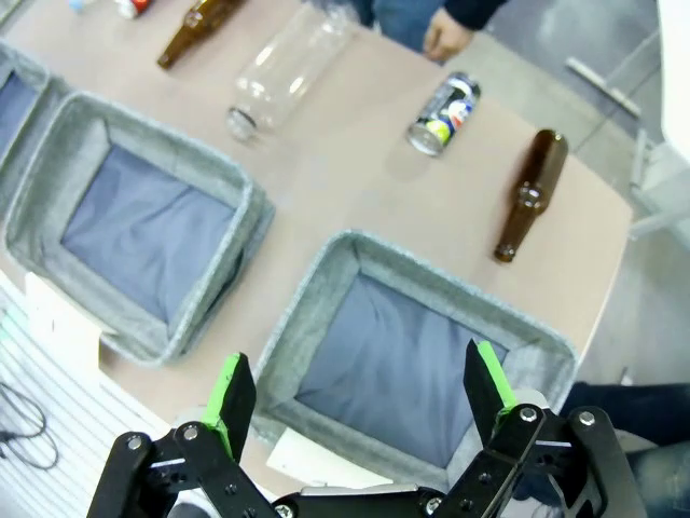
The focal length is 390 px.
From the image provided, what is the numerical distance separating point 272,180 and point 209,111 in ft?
0.422

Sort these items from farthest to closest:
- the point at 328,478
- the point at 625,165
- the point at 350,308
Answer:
the point at 625,165
the point at 350,308
the point at 328,478

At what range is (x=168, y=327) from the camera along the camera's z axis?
1.357ft

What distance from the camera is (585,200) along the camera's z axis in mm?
479

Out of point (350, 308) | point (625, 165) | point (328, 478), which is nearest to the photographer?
point (328, 478)

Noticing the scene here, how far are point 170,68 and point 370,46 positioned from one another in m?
0.281

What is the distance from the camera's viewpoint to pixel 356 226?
1.472 feet

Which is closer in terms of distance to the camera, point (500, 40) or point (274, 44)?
point (274, 44)

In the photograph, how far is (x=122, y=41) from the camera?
0.463 m

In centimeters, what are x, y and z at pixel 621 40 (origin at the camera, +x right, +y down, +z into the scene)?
(135.6, -112.9, 137.4)

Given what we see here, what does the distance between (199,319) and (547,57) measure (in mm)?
1667

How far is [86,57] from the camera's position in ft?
1.491

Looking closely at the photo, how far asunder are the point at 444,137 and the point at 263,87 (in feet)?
0.771

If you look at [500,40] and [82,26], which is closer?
[82,26]

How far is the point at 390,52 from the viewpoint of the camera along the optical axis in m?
0.491

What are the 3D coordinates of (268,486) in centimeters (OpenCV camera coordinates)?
(-9.2, 24.9, 39.1)

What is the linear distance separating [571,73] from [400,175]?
1.436 meters

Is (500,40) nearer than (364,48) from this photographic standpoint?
No

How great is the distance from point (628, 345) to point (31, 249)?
1.661m

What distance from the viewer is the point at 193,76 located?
1.493 feet

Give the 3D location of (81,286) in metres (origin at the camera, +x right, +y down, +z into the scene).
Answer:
(-0.327, 0.024, 0.398)

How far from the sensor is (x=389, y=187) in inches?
18.14

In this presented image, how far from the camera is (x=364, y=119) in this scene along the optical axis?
0.469m
